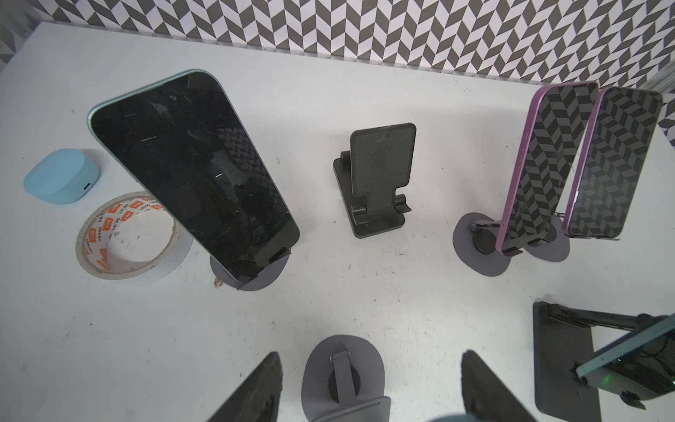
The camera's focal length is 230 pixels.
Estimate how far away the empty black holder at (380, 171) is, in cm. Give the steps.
Actual size ≈ 12.6 cm
Opposite edges: (372, 128), (386, 231)
Size in pixels = √((386 − 372)² + (231 − 128)²) = 104 px
Depth = focal length × actual size / size in pixels = 230 × 12.6 / 104 = 27.9 cm
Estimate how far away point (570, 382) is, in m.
0.27
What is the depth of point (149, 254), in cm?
26.1
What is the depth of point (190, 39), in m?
0.41
